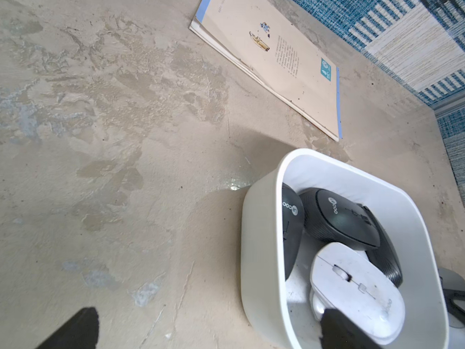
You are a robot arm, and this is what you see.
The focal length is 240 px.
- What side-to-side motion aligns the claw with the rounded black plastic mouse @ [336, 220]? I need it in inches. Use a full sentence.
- Taken left-right from the claw, the rounded black plastic mouse @ [336, 220] is located 4.9in to the right.
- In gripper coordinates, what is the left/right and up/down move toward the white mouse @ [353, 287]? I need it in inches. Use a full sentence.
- Aligning the claw with the white mouse @ [353, 287] in the gripper's frame takes 5.1in to the right and 3.4in down.
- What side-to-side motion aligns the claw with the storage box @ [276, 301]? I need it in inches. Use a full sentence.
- Taken left-right from the claw, the storage box @ [276, 301] is located 1.7in to the right.
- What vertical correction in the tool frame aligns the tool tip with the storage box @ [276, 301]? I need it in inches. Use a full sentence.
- The up/down offset of the storage box @ [276, 301] from the tool axis, in the gripper frame, is 1.9in down.
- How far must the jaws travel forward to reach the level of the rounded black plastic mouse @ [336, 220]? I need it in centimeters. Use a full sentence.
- The forward distance from the fingertips along the gripper's axis to the rounded black plastic mouse @ [336, 220] is 13.5cm.
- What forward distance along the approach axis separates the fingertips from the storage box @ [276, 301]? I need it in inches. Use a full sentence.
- The approach-axis offset between the TCP and the storage box @ [276, 301] is 1.8in.
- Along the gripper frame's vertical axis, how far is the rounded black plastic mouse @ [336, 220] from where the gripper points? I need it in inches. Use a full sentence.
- The TCP, moving up or down in the gripper frame to center on the rounded black plastic mouse @ [336, 220], needs to go 1.9in down.
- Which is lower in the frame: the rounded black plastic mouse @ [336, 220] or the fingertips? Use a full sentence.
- The fingertips are lower in the frame.
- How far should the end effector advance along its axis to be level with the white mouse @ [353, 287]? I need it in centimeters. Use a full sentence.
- Measured along the approach axis, the fingertips are short of the white mouse @ [353, 287] by 9.1cm.
